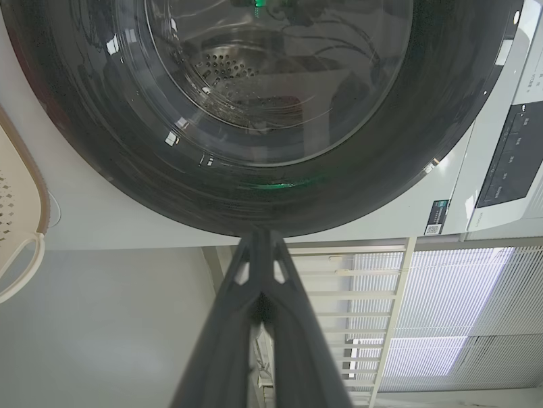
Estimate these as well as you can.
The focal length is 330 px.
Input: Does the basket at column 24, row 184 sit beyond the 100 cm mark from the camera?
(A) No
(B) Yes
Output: A
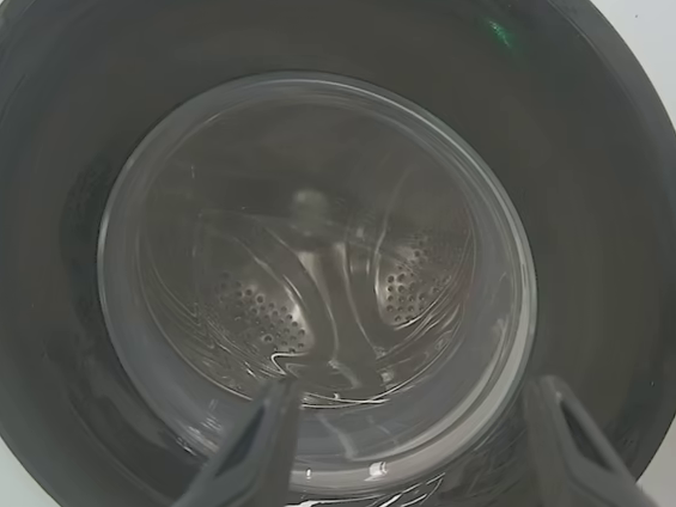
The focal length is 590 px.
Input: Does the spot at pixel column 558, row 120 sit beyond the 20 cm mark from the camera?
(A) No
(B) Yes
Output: B
